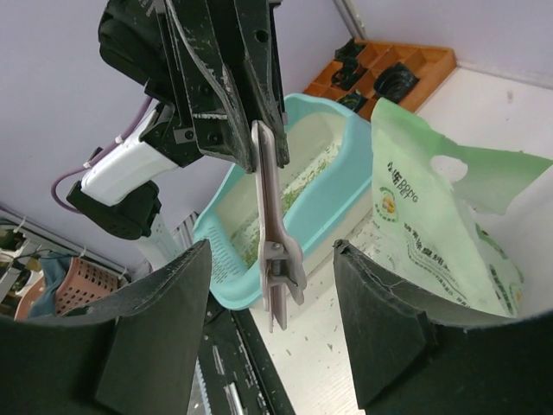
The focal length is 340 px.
**Is it true that the part of the bag at (427, 238) is anywhere but the right half of the image?
1: yes
2: no**
2

**Which side of centre would the bag at (427, 238) appear on in a copy of this photo wrongly mirrored left-to-right twice, left or right?
1: left
2: right**
2

